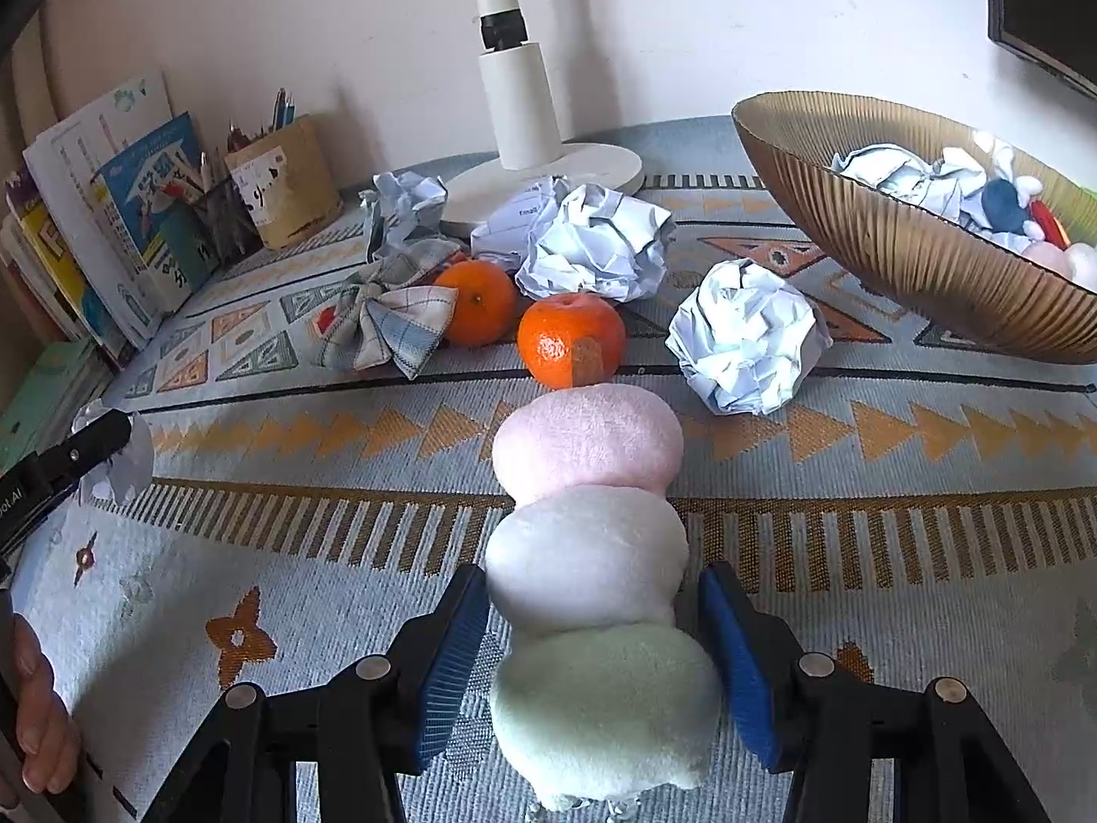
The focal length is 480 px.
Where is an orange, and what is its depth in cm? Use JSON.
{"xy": [570, 339], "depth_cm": 15.7}
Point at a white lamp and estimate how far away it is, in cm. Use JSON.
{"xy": [531, 145], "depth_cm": 29.8}
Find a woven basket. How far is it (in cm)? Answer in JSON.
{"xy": [783, 134], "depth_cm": 22.1}
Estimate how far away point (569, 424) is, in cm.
12.9
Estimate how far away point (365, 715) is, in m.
0.061
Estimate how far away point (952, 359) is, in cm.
16.2
